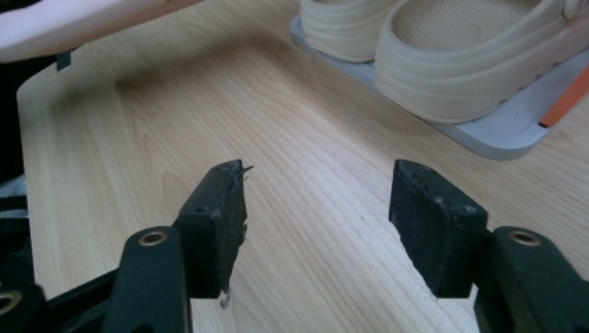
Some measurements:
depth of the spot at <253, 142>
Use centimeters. 25.0 centimeters
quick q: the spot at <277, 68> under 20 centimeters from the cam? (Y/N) N
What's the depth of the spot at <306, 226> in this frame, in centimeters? 19.9 centimeters
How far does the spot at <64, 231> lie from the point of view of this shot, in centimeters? 25.4 centimeters
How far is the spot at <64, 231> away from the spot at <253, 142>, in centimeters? 17.8 centimeters
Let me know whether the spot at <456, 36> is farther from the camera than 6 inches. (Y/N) Y
